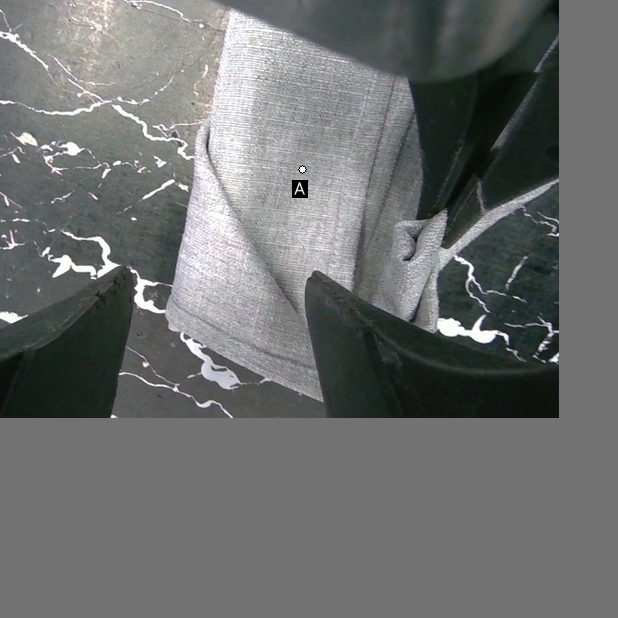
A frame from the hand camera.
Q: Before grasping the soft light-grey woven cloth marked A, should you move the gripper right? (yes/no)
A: yes
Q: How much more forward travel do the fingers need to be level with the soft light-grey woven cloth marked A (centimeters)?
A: ~4.5 cm
